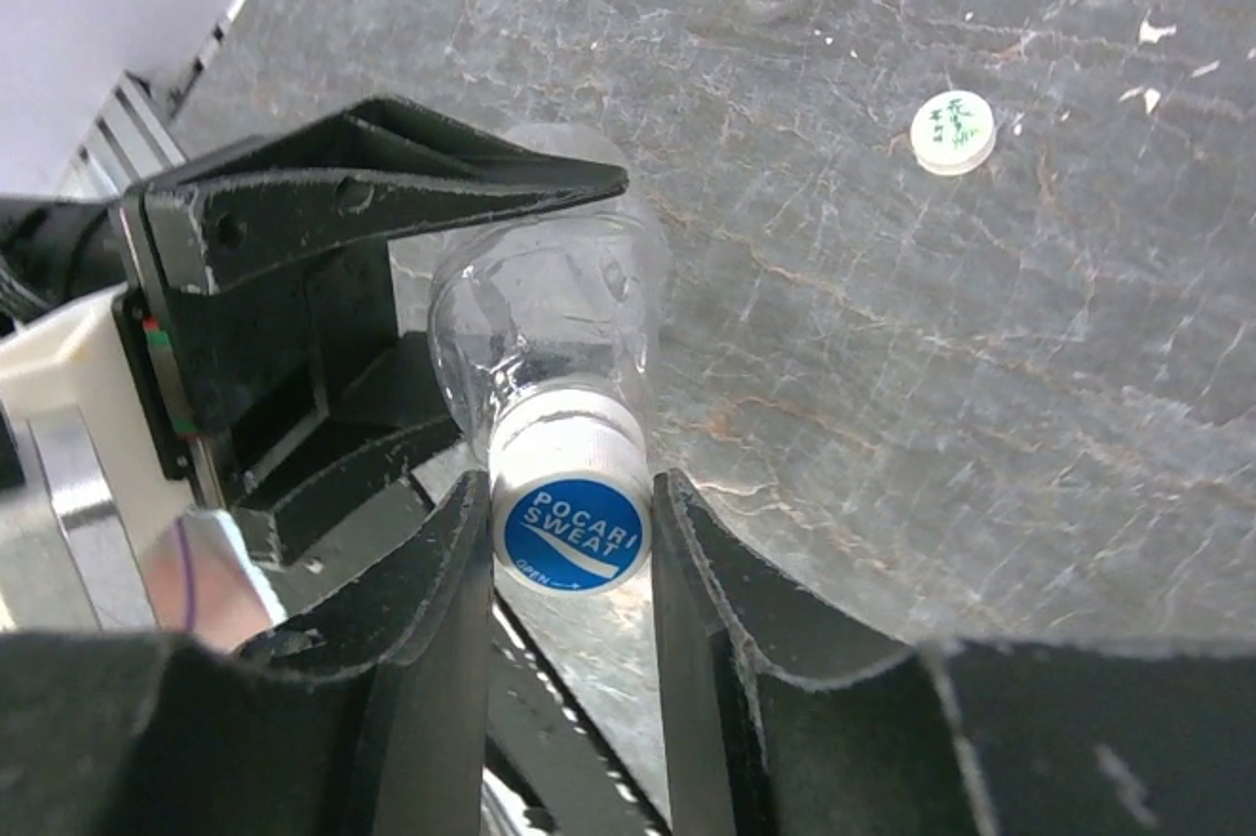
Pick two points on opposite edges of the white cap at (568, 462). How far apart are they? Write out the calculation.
True size ≈ 3.7 cm
Endpoints: (565, 388), (576, 593)
Size in the image = √((576 − 565)² + (593 − 388)²) = 205 px
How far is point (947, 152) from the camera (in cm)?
31.2
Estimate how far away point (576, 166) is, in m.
0.23
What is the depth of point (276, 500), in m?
0.21
